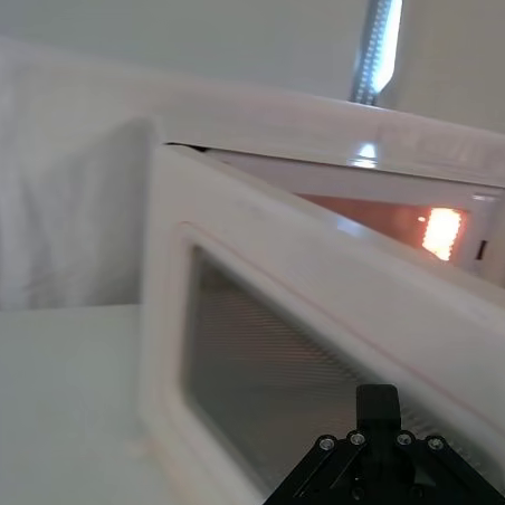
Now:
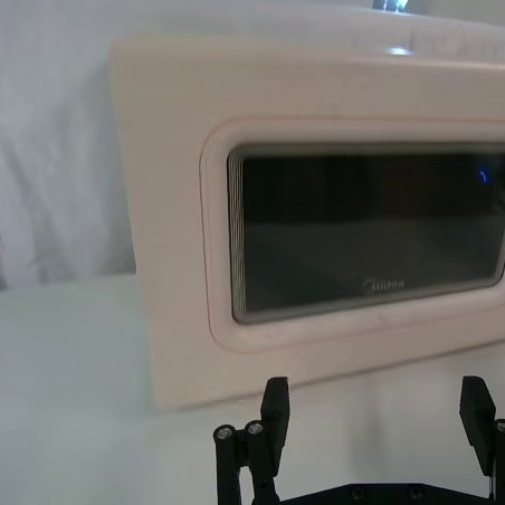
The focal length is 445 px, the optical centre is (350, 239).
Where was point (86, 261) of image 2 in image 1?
[75, 291]
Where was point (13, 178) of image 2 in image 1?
[25, 214]
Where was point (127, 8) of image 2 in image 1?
[147, 86]
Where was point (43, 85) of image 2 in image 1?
[66, 140]
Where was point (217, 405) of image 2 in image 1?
hidden
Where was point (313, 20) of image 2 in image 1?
[299, 108]
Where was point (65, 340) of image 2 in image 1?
[60, 360]
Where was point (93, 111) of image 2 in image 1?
[104, 164]
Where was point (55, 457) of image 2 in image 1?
[57, 456]
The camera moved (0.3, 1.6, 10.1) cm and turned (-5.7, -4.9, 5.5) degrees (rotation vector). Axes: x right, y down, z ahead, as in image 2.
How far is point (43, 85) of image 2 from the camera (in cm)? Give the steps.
Match in image 1: (66, 140)
Lens distortion: small
Without the rotation = (66, 140) rotated by (5.7, 4.9, -5.5) degrees = (101, 124)
Parallax in x = 101 - 43 = 58 px
Pixels from centre = 101 - 350 = -249 px
Depth = (focal length * move right - pixels from centre * move ahead) / parallax = (445 * 0.3 - (-249) * 10.1) / 58 = (133.5 - (-2514.9)) / 58 = 2648.4 / 58 = 45.7 cm
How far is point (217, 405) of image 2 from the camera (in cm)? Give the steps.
Match in image 1: hidden, so can't triangulate
Estimated depth: about 32.6 cm
